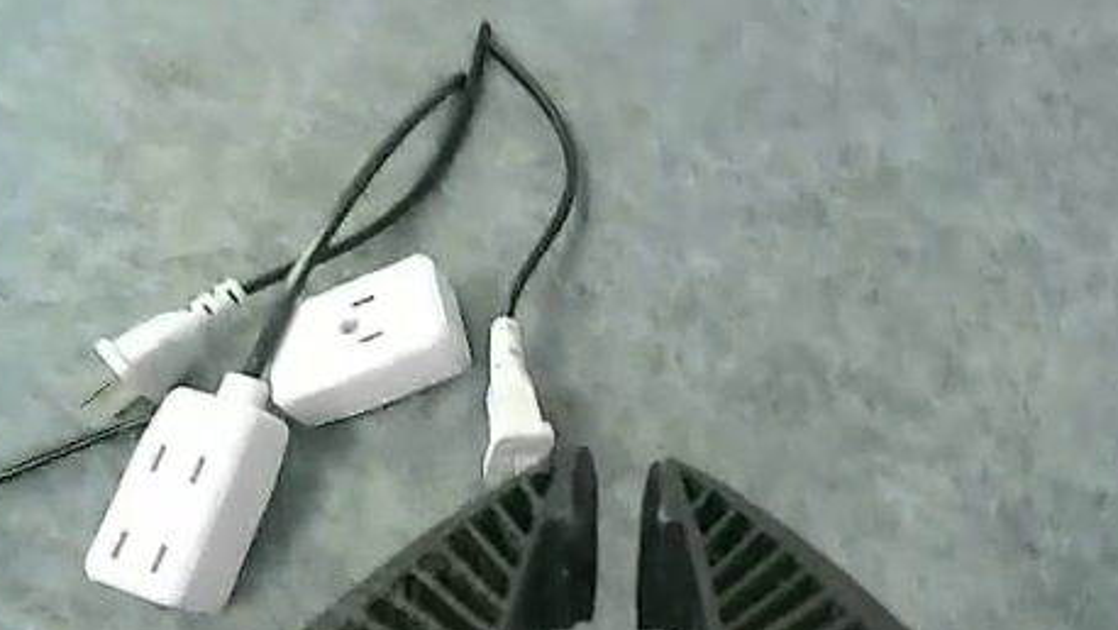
What width must the gripper clear to close on the longer socket block @ (186, 489)?
a: 1.8 inches b: 0.7 inches c: 1.3 inches d: 0.9 inches
c

So how long's the longer socket block @ (186, 489)?
a: 1.2 inches b: 2.3 inches c: 4.3 inches d: 0.6 inches
b

Where along the depth axis is the white plug, counting from the camera?
a: 10.6 inches b: 6.3 inches c: 30.1 inches d: 17.9 inches
a

How far is the longer socket block @ (186, 489) located from the white plug @ (513, 416)?
a: 5.7 inches b: 3.1 inches
b

